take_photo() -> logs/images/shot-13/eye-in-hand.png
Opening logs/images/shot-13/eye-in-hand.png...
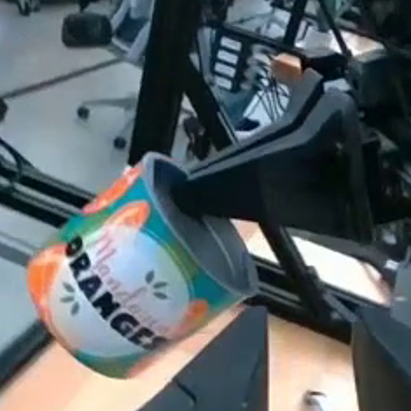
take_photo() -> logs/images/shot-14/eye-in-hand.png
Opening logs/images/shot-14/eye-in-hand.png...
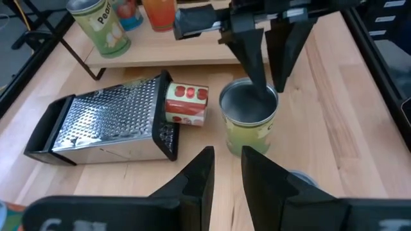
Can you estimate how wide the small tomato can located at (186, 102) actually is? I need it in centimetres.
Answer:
6.0
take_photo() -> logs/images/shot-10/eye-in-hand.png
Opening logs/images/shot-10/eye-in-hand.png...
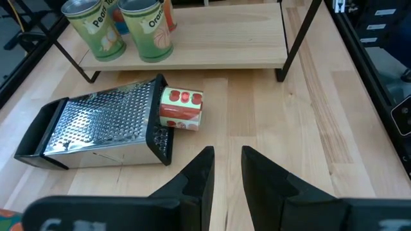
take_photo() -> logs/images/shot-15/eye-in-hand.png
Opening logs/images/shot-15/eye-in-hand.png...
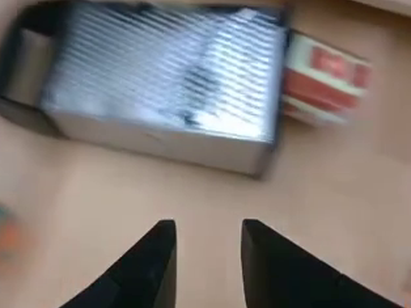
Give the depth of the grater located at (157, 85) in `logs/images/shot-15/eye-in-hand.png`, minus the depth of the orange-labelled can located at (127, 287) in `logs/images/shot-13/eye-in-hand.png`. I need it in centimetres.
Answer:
12.1
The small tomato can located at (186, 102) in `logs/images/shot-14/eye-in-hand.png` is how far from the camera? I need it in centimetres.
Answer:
29.6
